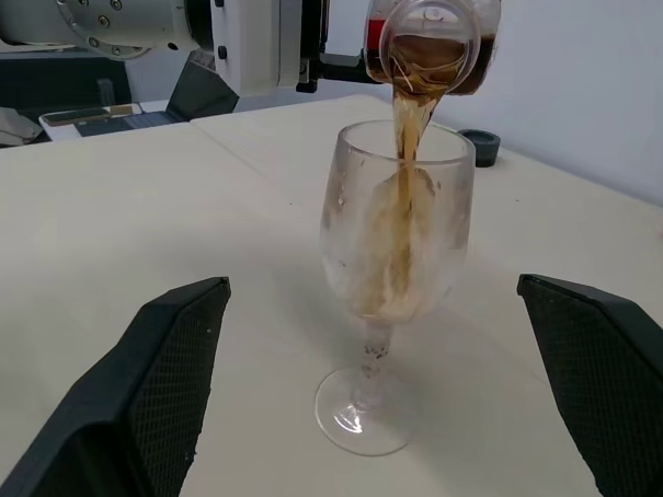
1. Checking: how far is the spot at (461, 494) from my camera right now?
22.7 centimeters
2. How far is the spot at (544, 151) beyond the spot at (226, 68) as seen from the camera?
46.0 centimeters
3. I need the actual distance from the spot at (656, 232) to the spot at (544, 151), not the on-screen one.
21.7 centimeters
4. The spot at (594, 304) or the spot at (313, 418), farther from camera?
the spot at (313, 418)
5. Which is at less depth: the spot at (656, 232) or the spot at (196, 4)?
the spot at (196, 4)
